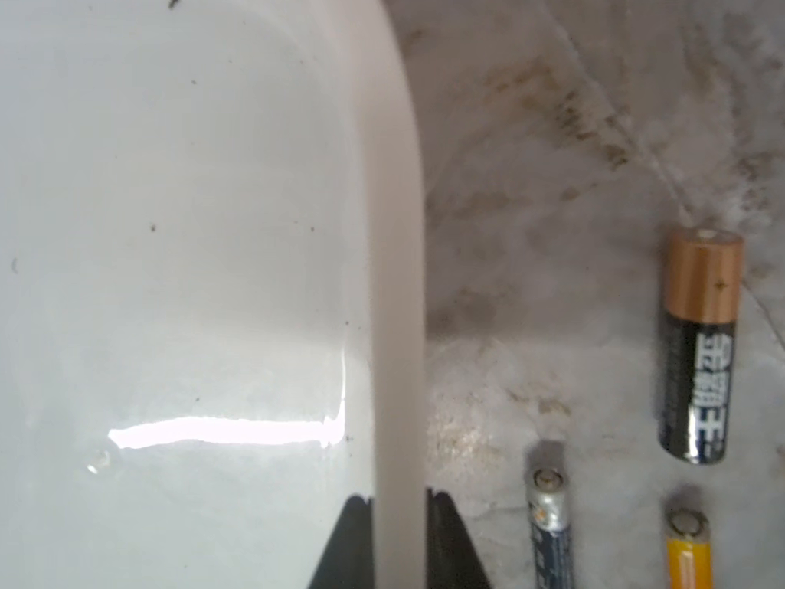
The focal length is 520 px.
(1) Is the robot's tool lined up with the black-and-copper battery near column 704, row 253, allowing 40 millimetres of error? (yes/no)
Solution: No
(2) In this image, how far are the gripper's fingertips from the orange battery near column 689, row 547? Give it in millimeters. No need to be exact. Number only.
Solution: 80
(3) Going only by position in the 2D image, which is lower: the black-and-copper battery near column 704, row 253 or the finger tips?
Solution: The finger tips
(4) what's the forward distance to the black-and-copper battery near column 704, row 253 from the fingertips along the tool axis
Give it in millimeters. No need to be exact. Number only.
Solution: 32
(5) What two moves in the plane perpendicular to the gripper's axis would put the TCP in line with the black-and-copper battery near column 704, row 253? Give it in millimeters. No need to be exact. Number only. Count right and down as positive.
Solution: (63, -35)
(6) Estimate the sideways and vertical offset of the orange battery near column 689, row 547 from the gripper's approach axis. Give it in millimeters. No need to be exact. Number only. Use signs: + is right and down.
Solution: (70, 34)
